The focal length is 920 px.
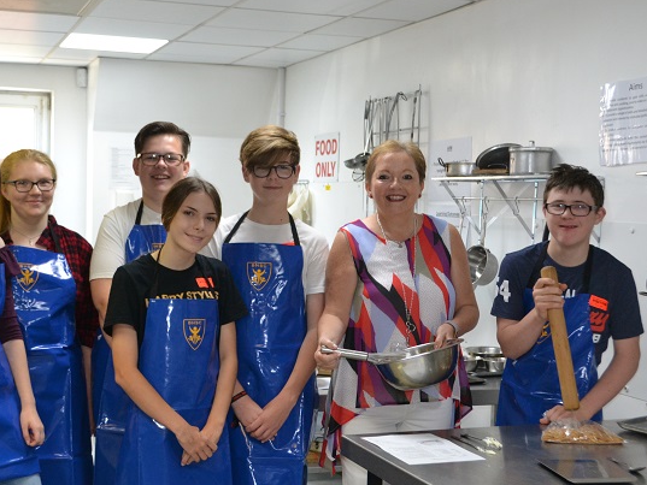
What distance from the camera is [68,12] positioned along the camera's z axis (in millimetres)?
4655

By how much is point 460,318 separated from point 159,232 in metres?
0.80

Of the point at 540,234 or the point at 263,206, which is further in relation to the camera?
the point at 540,234

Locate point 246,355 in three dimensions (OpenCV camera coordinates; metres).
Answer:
(-0.19, 0.27, 2.22)

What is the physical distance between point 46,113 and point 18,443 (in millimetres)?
5263

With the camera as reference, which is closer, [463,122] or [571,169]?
[571,169]

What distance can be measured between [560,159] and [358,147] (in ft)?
6.16

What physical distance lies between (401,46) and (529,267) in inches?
110

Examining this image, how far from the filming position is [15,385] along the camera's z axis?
2112 mm

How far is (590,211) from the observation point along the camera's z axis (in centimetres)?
224

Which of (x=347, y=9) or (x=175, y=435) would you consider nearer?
(x=175, y=435)

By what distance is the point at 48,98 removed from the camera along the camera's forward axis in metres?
6.89

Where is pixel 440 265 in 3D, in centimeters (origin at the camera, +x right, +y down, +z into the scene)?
(29, 6, 233)

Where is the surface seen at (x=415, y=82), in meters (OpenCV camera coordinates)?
(0.47, -0.83, 4.79)

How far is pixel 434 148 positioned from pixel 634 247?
1.49 m

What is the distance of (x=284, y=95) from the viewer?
6.55 metres

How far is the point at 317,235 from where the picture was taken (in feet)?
7.64

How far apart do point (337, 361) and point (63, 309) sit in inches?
27.4

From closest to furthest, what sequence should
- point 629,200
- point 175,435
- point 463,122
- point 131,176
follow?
point 175,435, point 629,200, point 463,122, point 131,176

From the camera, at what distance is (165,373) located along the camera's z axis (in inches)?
81.2

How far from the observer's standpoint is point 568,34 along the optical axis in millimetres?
3704

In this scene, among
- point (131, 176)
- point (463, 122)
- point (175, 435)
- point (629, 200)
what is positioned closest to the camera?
point (175, 435)

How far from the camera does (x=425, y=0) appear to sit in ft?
13.9
